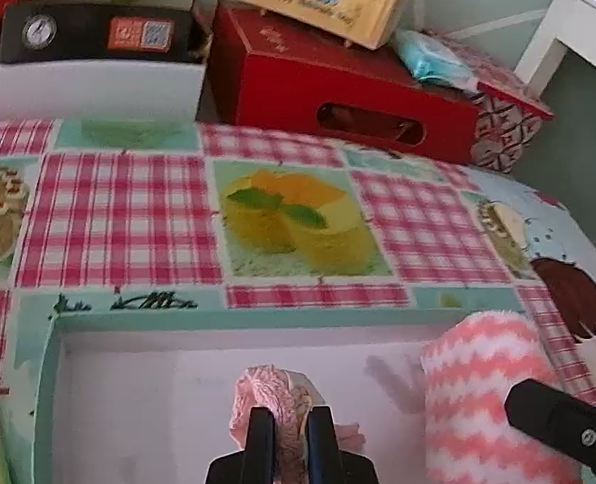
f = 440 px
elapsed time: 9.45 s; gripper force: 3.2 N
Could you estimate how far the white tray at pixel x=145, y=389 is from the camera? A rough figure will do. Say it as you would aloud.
Eighteen centimetres
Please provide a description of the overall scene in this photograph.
A black gripper holds a crumpled pink cloth above a shallow white tray with a pale green rim, and a pink and white zigzag-patterned item stands at the right. The tray rests on a tablecloth decorated with pink checks and pictures of food. Behind it are a red box with a slot-shaped opening, a black and white box, and several other items.
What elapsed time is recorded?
9.45 s
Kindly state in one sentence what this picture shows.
The picture shows a robotic gripper grasping a piece of pink fabric over a white tray on a colourfully patterned tablecloth.
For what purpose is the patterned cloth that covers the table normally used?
Covering and protecting a table
